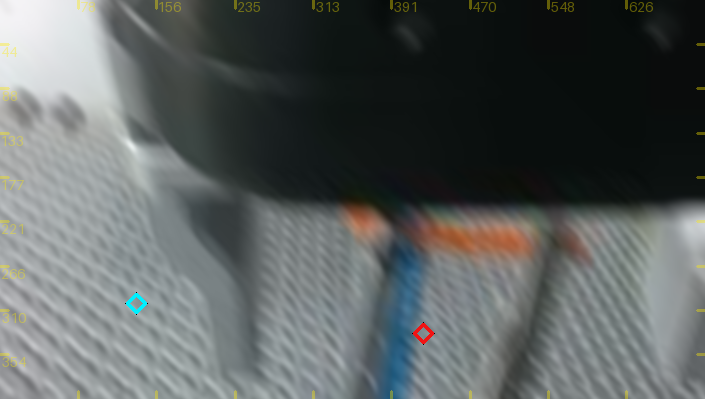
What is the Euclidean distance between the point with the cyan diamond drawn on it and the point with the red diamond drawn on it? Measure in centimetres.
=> approx. 13.8cm
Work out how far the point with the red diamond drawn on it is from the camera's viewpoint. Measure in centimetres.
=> approx. 54.8cm
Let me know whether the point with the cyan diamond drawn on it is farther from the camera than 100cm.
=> no
